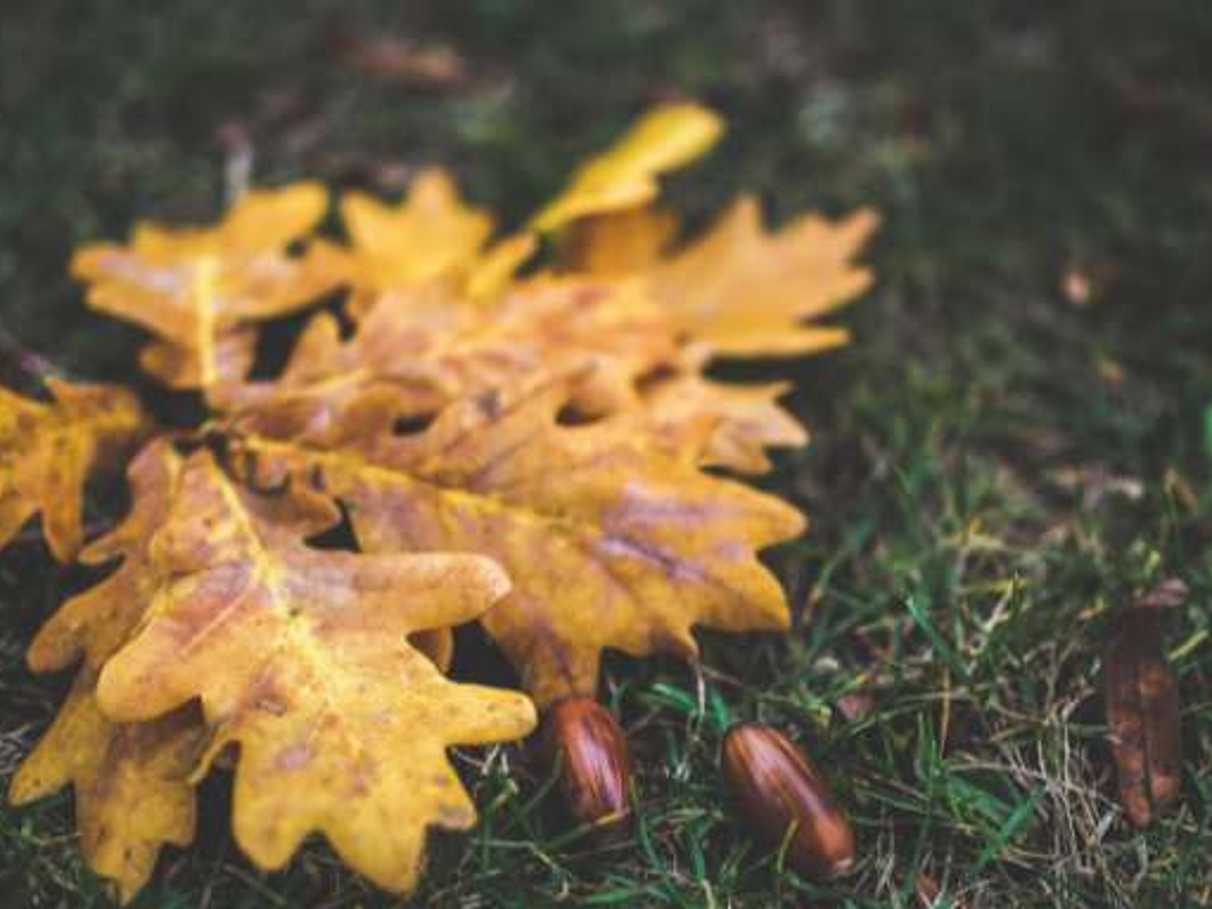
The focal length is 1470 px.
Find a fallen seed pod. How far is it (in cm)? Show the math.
Position in the image: (1142, 715)
Endpoints: (1134, 606), (1151, 822)
Apparent span = √((1151 − 1134)² + (822 − 606)²) = 217 px
Actual span ≈ 3.5 cm
Depth = focal length × actual span / apparent span = 1470 × 3.5 / 217 = 23.7 cm
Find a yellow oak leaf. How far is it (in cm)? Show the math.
Position in the image: (568, 530)
Endpoints: (259, 445), (781, 592)
Apparent span = √((781 − 259)² + (592 − 445)²) = 542 px
Actual span ≈ 8.8 cm
Depth = focal length × actual span / apparent span = 1470 × 8.8 / 542 = 23.9 cm
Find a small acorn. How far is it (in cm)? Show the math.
Position in the image: (788, 801)
Endpoints: (731, 729), (843, 872)
Apparent span = √((843 − 731)² + (872 − 729)²) = 182 px
Actual span ≈ 2.8 cm
Depth = focal length × actual span / apparent span = 1470 × 2.8 / 182 = 22.6 cm
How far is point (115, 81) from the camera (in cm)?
36.2
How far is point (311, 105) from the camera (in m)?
0.367
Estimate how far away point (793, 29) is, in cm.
39.0
